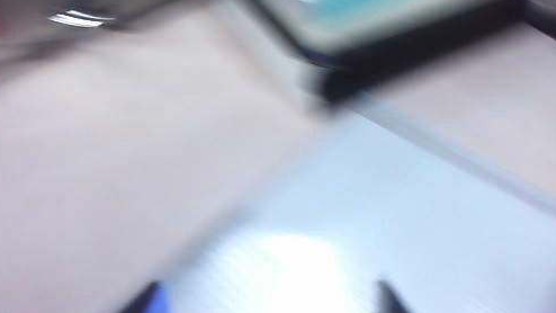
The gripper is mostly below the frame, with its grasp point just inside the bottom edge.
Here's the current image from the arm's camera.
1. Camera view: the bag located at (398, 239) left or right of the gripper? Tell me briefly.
Right, that's it.
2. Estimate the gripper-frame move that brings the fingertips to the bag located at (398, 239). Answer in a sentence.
Move 6.6 centimeters right, 19.5 centimeters down and 21.2 centimeters forward.
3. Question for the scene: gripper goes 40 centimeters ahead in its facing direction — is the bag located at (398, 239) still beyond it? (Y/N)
N.
